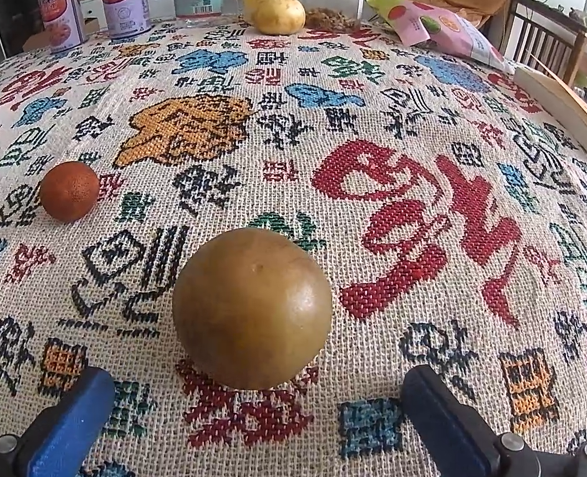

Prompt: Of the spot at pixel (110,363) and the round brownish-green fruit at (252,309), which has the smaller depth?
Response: The nearer to the camera, of the spot at pixel (110,363) and the round brownish-green fruit at (252,309), is the round brownish-green fruit at (252,309).

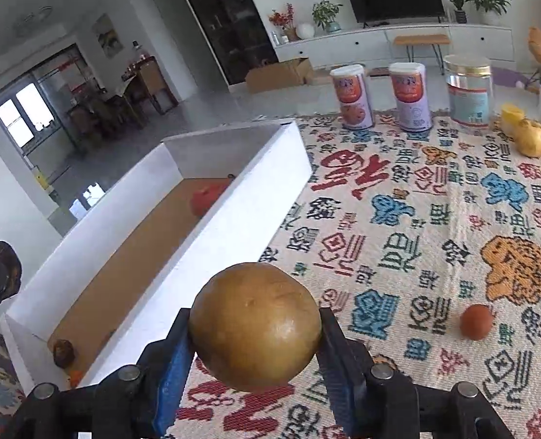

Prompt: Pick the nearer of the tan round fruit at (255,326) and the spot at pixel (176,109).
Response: Looking at the tan round fruit at (255,326) and the spot at pixel (176,109), the camera sits closer to the tan round fruit at (255,326).

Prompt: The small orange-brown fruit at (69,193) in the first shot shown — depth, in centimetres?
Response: The depth of the small orange-brown fruit at (69,193) in the first shot shown is 13.4 cm.

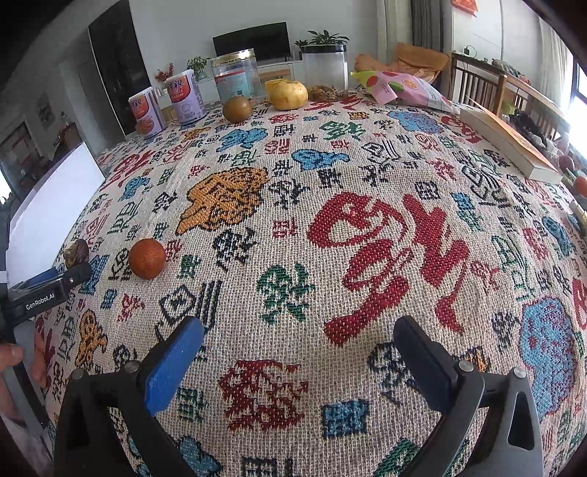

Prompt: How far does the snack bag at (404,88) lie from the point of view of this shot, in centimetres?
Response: The snack bag at (404,88) sits 29.0 cm from the camera.

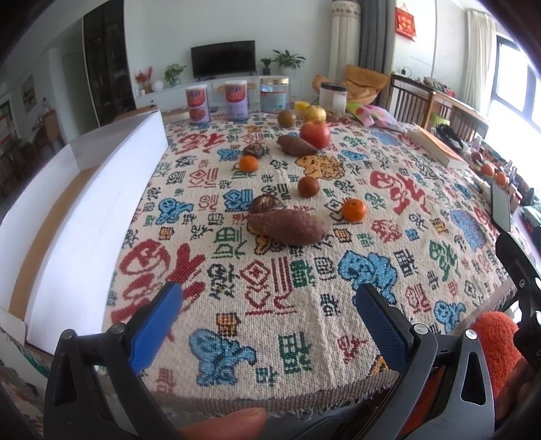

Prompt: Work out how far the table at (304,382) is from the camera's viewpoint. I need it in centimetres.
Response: Along the camera's viewing axis, the table at (304,382) is 13.7 cm out.

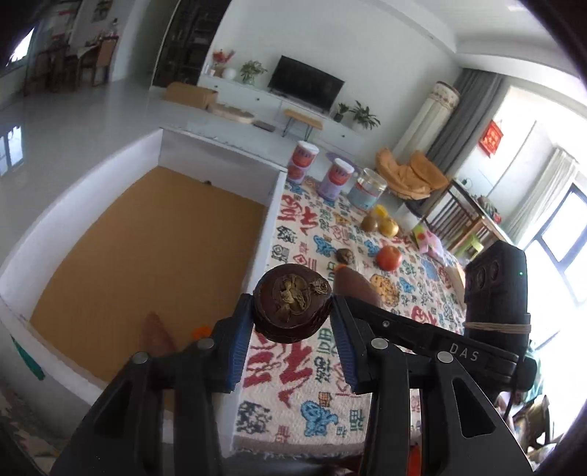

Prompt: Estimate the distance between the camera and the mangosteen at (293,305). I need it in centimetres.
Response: Seen from the camera, the mangosteen at (293,305) lies at a depth of 10.9 cm.

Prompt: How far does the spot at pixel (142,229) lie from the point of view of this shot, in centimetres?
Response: Relative to the camera, the spot at pixel (142,229) sits at a depth of 32.8 cm.

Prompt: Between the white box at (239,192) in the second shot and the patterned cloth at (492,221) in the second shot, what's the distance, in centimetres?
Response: The distance of the white box at (239,192) in the second shot from the patterned cloth at (492,221) in the second shot is about 30.5 cm.

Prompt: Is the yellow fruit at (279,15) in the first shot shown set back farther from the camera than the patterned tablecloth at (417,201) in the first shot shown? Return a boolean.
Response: True

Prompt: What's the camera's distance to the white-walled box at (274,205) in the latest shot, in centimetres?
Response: The camera depth at the white-walled box at (274,205) in the latest shot is 36.5 cm.

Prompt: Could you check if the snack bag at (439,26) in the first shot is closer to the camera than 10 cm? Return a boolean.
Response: False

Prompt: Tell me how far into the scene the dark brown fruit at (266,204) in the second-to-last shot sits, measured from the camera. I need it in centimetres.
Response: The estimated depth of the dark brown fruit at (266,204) in the second-to-last shot from the camera is 25.7 cm.

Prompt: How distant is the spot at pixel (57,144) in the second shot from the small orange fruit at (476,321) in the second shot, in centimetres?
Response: distance from the small orange fruit at (476,321) in the second shot to the spot at pixel (57,144) in the second shot is roughly 575.9 cm

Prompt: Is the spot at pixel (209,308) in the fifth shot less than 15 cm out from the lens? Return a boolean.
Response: False

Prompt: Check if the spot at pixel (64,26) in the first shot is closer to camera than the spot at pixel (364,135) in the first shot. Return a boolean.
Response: False

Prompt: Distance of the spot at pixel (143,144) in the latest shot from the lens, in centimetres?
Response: Looking through the camera, the spot at pixel (143,144) in the latest shot is about 34.3 cm away.

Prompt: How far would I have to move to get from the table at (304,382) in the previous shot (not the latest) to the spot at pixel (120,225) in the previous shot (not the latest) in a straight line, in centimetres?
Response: Between the table at (304,382) in the previous shot (not the latest) and the spot at pixel (120,225) in the previous shot (not the latest), the distance is 28.8 cm.

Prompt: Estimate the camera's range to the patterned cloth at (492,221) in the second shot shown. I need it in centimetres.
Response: The z-distance from the camera to the patterned cloth at (492,221) in the second shot shown is 28.7 cm.

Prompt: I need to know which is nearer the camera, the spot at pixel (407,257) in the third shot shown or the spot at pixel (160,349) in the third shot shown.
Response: Of the spot at pixel (407,257) in the third shot shown and the spot at pixel (160,349) in the third shot shown, nearest the camera position is the spot at pixel (160,349) in the third shot shown.

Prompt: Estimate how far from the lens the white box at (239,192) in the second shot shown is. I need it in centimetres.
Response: The white box at (239,192) in the second shot shown is at a depth of 33.3 cm.

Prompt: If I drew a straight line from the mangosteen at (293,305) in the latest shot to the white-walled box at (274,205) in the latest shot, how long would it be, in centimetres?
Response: distance from the mangosteen at (293,305) in the latest shot to the white-walled box at (274,205) in the latest shot is roughly 27.3 cm

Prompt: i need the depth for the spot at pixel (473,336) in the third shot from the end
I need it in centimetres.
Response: The camera sees the spot at pixel (473,336) in the third shot from the end at a depth of 9.8 cm.

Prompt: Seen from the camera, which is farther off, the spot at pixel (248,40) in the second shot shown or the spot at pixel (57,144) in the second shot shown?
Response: Looking at the spot at pixel (248,40) in the second shot shown and the spot at pixel (57,144) in the second shot shown, the one further back is the spot at pixel (57,144) in the second shot shown.

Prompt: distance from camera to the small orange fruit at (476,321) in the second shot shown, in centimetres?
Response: From where the picture was taken, the small orange fruit at (476,321) in the second shot shown is about 19.6 cm away.

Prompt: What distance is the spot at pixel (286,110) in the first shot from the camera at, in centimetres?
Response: The spot at pixel (286,110) in the first shot is at a depth of 21.4 cm.

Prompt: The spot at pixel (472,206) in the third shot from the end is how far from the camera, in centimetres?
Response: The camera sees the spot at pixel (472,206) in the third shot from the end at a depth of 16.2 cm.

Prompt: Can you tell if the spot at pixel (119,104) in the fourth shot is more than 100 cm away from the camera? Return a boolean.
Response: True

